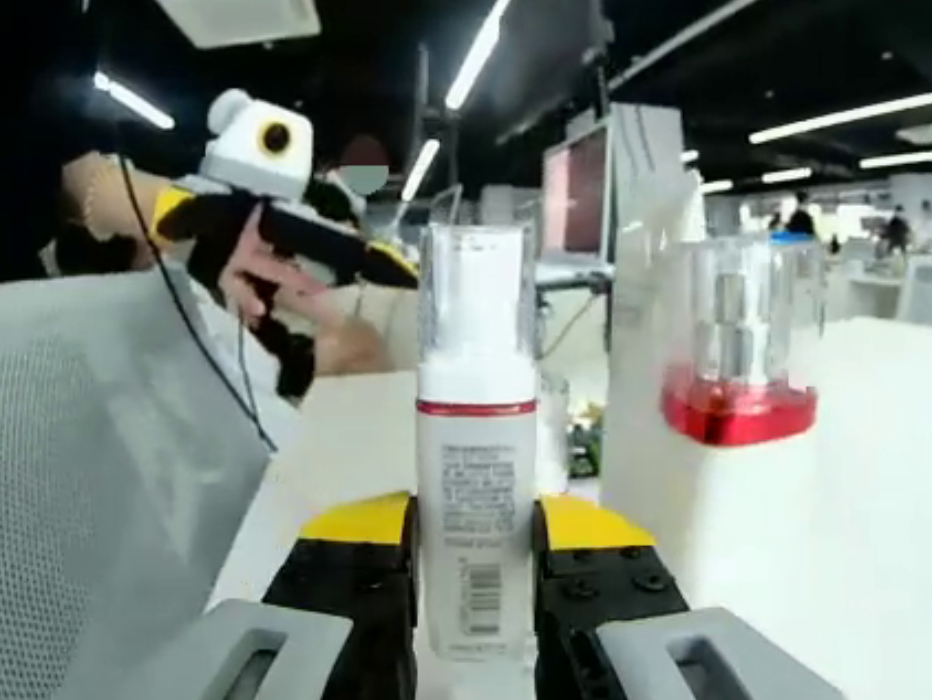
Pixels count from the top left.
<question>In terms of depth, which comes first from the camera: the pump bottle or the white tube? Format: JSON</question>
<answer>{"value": "pump bottle"}</answer>
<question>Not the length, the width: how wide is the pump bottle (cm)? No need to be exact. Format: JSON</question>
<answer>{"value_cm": 3}</answer>
